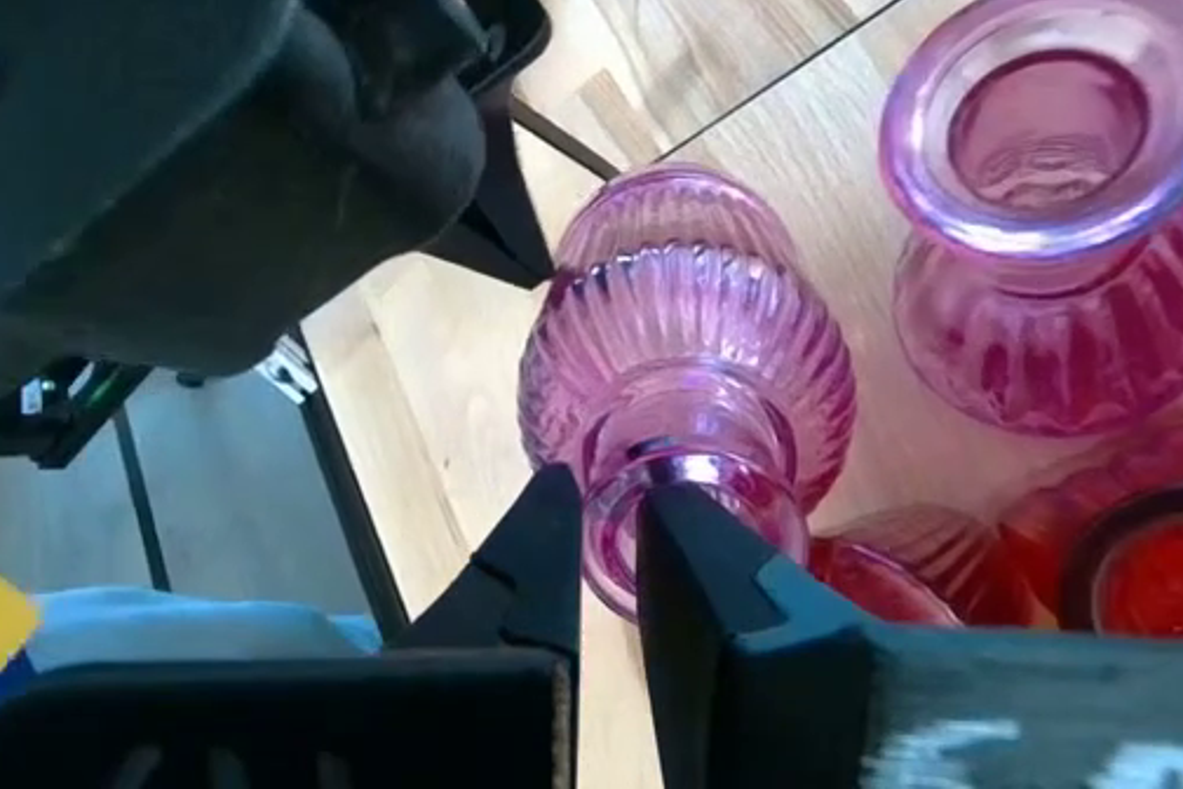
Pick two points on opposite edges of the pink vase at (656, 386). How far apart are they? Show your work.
Actual span ≈ 5.6 cm
Opposite edges: (522, 429), (837, 330)
Span in pixels = sqrt((837 - 522)^2 + (429 - 330)^2) = 330 px
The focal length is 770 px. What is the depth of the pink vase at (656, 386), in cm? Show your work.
Depth = focal length * actual span / span in pixels = 770 * 5.6 / 330 = 13.1 cm
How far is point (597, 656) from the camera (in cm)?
32.2
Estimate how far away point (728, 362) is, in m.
0.119
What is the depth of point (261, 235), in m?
0.077
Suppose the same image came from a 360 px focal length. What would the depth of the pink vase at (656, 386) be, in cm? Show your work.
Depth = focal length * actual span / span in pixels = 360 * 5.6 / 330 = 6.1 cm
